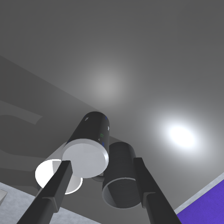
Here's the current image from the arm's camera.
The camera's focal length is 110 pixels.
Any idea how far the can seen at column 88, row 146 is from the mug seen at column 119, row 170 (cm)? 9.4
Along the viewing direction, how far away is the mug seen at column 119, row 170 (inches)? 7.7
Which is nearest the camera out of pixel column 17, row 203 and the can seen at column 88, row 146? can seen at column 88, row 146
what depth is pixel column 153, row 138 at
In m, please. 0.276
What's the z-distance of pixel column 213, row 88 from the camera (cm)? 23.8
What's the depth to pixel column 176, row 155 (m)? 0.293
